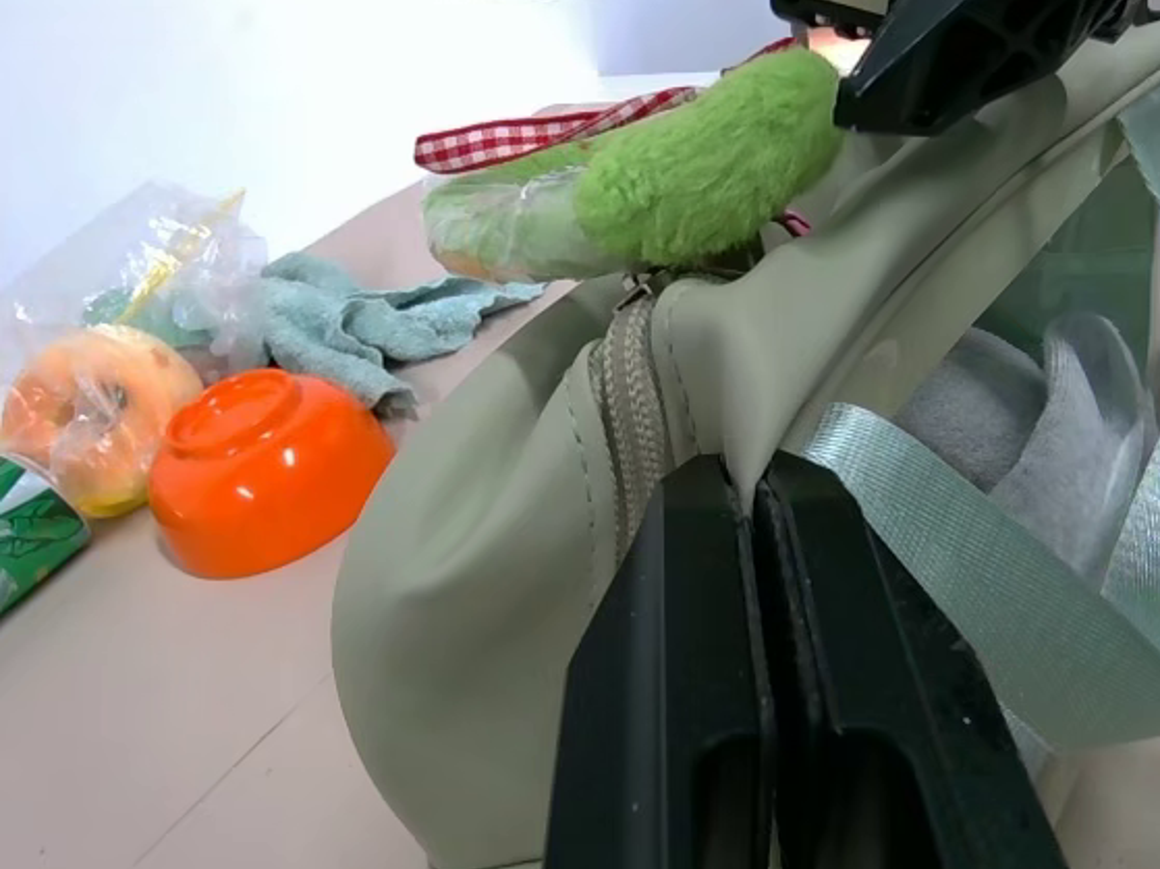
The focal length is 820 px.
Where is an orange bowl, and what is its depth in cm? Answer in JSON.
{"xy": [270, 465], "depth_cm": 33.3}
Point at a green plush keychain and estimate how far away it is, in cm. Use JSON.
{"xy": [675, 187], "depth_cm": 11.4}
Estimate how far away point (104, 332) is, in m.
0.37
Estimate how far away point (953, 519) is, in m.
0.11
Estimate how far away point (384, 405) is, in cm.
39.7
